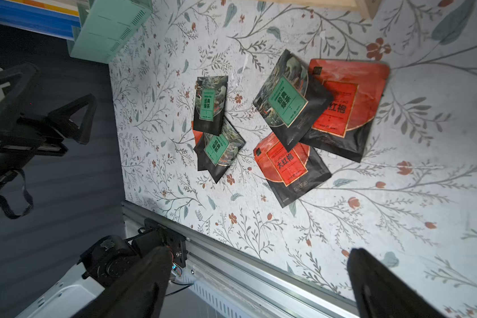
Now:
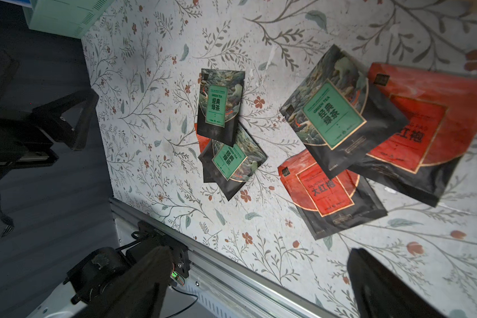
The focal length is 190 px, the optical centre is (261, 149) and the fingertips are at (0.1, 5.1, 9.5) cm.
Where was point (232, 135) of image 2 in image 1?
[218, 126]
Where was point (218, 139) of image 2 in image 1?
[209, 131]
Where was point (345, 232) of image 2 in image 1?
[304, 197]
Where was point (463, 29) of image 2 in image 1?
[362, 30]
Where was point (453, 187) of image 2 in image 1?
[372, 146]
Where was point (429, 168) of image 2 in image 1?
[352, 131]
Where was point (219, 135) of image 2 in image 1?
[209, 128]
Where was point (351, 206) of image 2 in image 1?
[306, 173]
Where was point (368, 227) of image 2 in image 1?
[320, 190]
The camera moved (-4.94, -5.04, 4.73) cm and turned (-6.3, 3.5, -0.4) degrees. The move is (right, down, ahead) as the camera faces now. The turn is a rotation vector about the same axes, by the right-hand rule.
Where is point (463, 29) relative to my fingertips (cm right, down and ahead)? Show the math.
Match in image 1: (362, 30)
Lens distortion: small
Corrected for the turn = (362, 30) rotated by (6.3, -3.5, 0.4) degrees = (356, 4)
Parallax in x = 356 − 463 = -107 px
Pixels from centre = 356 − 261 = 95 px
Depth = (focal length × move right − pixels from centre × move ahead) / parallax = (190 × (-4.94) − 95 × 4.73) / (-107) = (-938.6 − 449.35) / (-107) = -1387.95 / (-107) = 13.0 cm
Right of the camera ≈ 13.9 cm
Down from the camera ≈ -7.6 cm
Offset = (right, down, depth) − fingertips = (13.9, -7.6, 13.0) − (0.1, 5.1, 9.5) = (13.8, -12.7, 3.5) cm
Would closing now pinch that exact spot? no
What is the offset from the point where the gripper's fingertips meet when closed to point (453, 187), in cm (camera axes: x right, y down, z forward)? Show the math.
Match in image 1: (372, 146)
Lens distortion: small
Corrected for the turn = (372, 146) rotated by (6.3, -3.5, 0.4) degrees = (358, 126)
Parallax in x = 358 − 453 = -95 px
Pixels from centre = 358 − 261 = 97 px
Depth = (focal length × move right − pixels from centre × move ahead) / parallax = (190 × (-4.94) − 97 × 4.73) / (-95) = (-938.6 − 458.81) / (-95) = -1397.41 / (-95) = 14.7 cm
Right of the camera = (x − centre x) × depth / focal length = (453 − 261) × 14.7 / 190 = 14.9 cm
Down from the camera = (y − centre y) × depth / focal length = (187 − 149) × 14.7 / 190 = 2.9 cm
Offset = (right, down, depth) − fingertips = (14.9, 2.9, 14.7) − (0.1, 5.1, 9.5) = (14.8, -2.2, 5.2) cm
Would closing now pinch that exact spot? no
